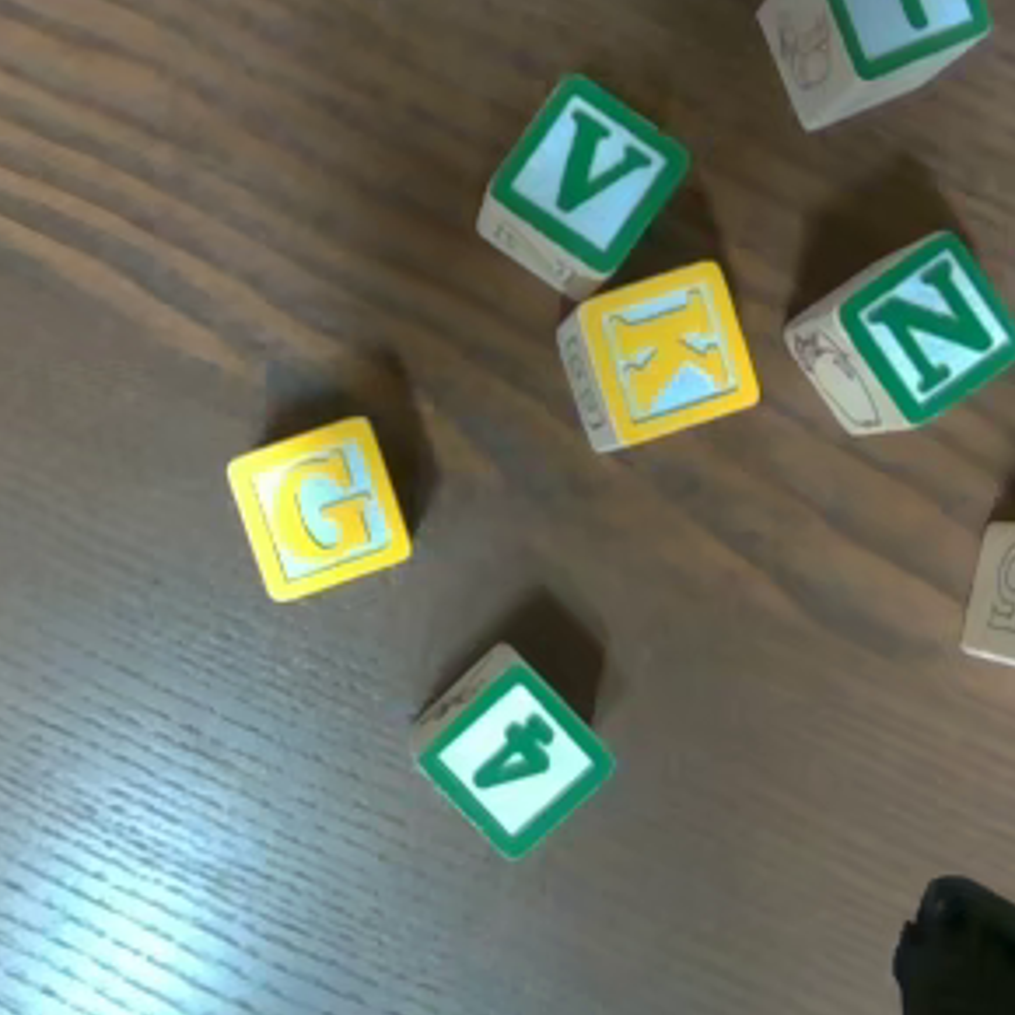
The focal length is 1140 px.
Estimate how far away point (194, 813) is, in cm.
25.9
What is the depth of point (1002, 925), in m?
0.082
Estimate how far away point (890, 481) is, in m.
0.257
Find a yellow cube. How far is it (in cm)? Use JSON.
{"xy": [313, 488], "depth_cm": 22.6}
